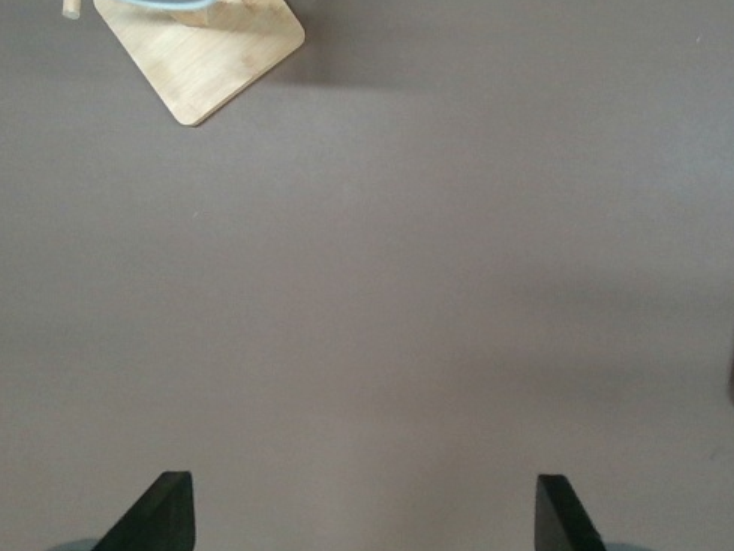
Depth of the point at (111, 129) from the viewer?
~63.2 centimeters
Depth of the point at (341, 258) from the viewer?
~62.6 centimeters
Depth of the point at (590, 174) from the viewer?
~59.0 centimeters
Depth of the point at (147, 104) from the viewer?
~62.5 centimeters
Depth of the point at (344, 95) from the viewer?
~60.3 centimeters
